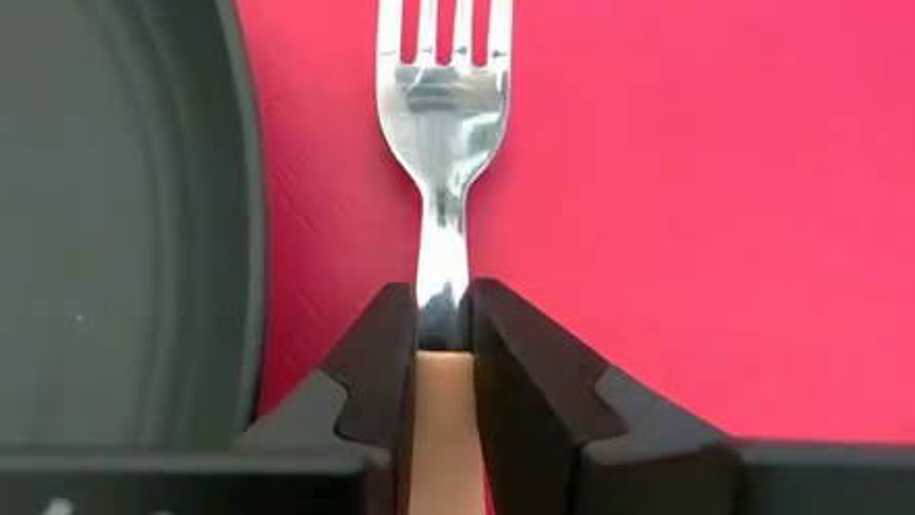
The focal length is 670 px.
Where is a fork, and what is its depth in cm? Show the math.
Pixel: (442, 100)
Edges: (379, 80), (510, 85)
Span in pixels = √((510 - 379)² + (85 - 80)²) = 131 px
Physical span ≈ 2.4 cm
Distance from the camera = focal length × physical span / span in pixels = 670 × 2.4 / 131 = 12.3 cm
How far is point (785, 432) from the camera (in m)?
0.109
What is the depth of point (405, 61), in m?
0.125
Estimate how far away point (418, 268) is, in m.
0.119
